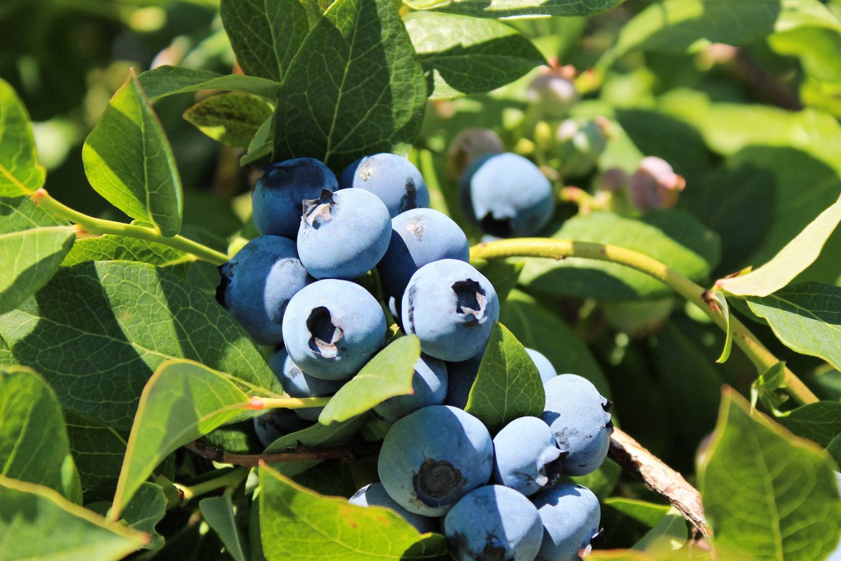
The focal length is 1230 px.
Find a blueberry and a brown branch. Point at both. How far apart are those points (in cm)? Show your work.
Blueberry: pixel (434, 459), depth ≈ 15.9 cm
Brown branch: pixel (286, 455), depth ≈ 17.3 cm
Gap in the image plane ≈ 2.1 cm
Depth gap = 17.3 - 15.9 = 1.4 cm
Straight-line distance = sqrt(gap in the image plane^2 + depth gap^2) = sqrt(2.1^2 + 1.4^2) = 2.5 cm
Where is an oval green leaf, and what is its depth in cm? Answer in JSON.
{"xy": [135, 161], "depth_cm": 16.5}
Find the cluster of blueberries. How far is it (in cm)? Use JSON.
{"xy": [450, 334], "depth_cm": 16.1}
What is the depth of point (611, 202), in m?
0.256
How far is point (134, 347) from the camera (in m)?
0.168
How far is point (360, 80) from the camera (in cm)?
18.5
